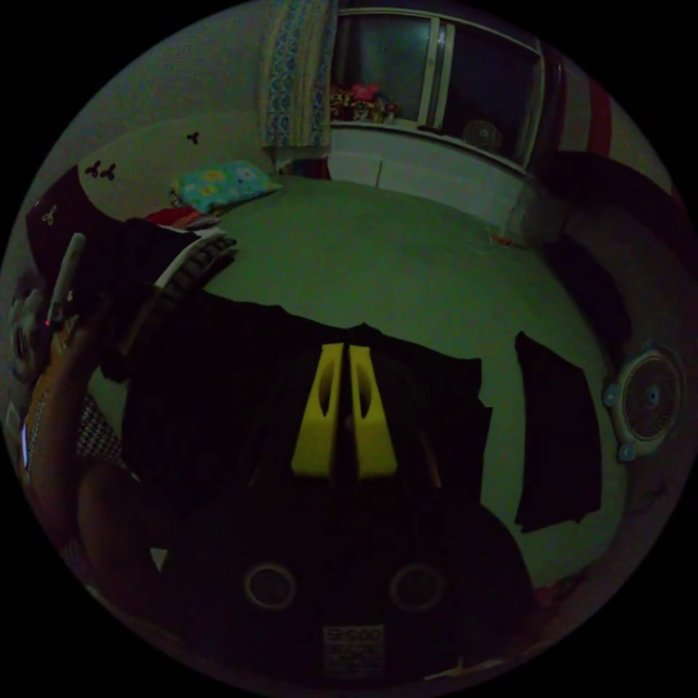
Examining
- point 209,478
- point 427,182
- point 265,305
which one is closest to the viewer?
point 209,478

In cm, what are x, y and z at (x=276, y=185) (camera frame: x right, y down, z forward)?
(-45.9, -104.9, 96.6)

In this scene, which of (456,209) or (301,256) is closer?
(301,256)

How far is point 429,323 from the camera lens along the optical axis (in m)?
0.41

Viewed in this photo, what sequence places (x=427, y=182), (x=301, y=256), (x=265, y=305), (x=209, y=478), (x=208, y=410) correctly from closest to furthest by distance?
1. (x=209, y=478)
2. (x=208, y=410)
3. (x=265, y=305)
4. (x=301, y=256)
5. (x=427, y=182)

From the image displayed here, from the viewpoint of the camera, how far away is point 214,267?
439mm

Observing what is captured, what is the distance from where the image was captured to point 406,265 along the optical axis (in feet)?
1.75

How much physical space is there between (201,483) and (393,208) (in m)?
1.24

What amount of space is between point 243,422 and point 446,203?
1.71m

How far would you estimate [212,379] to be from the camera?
0.31 m

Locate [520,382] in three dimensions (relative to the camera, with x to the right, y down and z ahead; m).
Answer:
(0.353, 0.055, 0.339)

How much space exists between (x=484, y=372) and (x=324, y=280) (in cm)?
39.9

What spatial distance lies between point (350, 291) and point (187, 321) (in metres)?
0.37

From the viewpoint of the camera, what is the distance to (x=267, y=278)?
0.46 meters

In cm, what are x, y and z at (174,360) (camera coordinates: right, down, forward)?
(-34.4, 0.9, 31.5)

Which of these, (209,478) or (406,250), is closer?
(209,478)

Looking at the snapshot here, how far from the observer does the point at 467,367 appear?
0.33 metres

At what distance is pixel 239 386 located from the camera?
30.7 centimetres

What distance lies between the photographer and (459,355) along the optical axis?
36.5cm

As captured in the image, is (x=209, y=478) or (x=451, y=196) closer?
(x=209, y=478)

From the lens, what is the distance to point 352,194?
98.8 centimetres

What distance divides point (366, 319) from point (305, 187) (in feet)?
4.09

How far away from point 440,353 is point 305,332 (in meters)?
0.25
